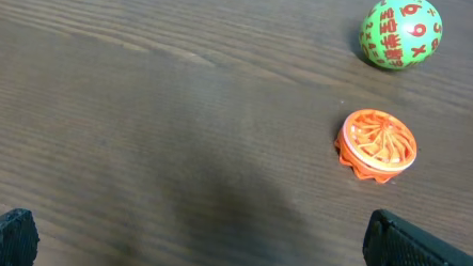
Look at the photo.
Input: Which side of the image centre is crowded by the green ball located at (399, 34), right or left?
Output: Right
Input: Starting a slow upward pan at the bottom of the picture, which would a viewer see before the other: the toy located at (376, 143) or the green ball located at (399, 34)?
Output: The toy
Input: Reading the photo as a north-up map, which of the green ball located at (399, 34) or the toy located at (376, 143) would you reach first when walking in from its northern edge?
Output: The green ball
Input: Pushing the toy located at (376, 143) leftward: does that bring it nearer the image centre?
Output: Yes
